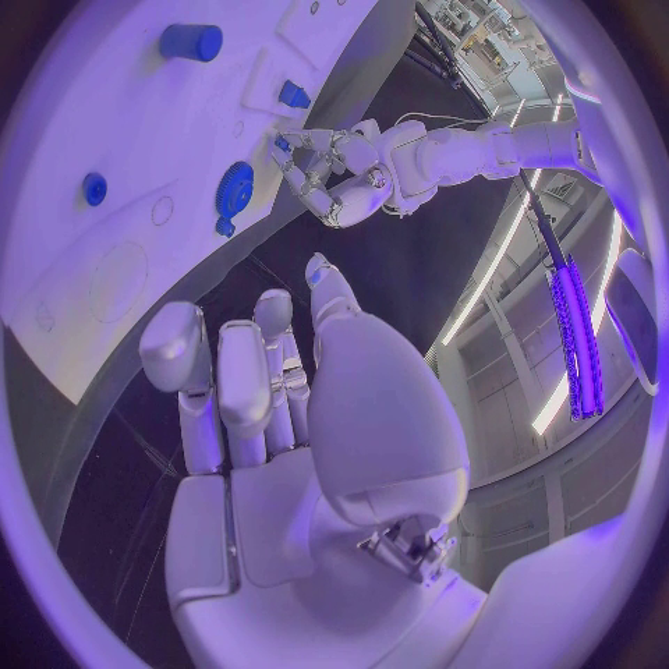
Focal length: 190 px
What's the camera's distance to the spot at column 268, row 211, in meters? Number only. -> 0.342
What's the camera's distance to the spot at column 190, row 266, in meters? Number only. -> 0.198
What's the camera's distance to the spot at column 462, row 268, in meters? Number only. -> 0.935
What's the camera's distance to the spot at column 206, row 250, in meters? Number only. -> 0.215
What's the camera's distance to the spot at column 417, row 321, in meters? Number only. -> 1.169
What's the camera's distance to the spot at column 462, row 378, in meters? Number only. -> 2.058
